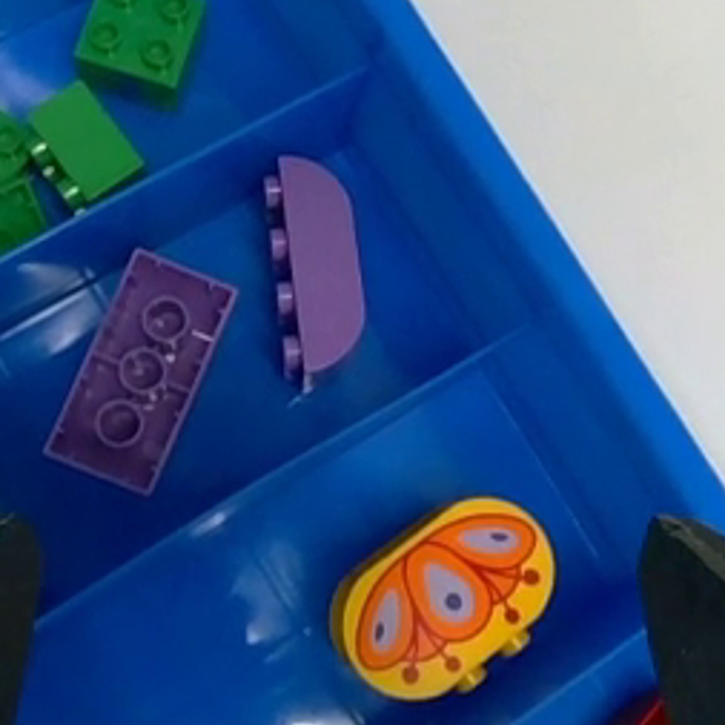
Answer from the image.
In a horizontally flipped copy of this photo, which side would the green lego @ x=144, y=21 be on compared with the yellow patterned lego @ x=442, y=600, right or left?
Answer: right
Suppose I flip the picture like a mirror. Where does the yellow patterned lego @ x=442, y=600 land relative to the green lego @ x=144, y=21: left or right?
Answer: left
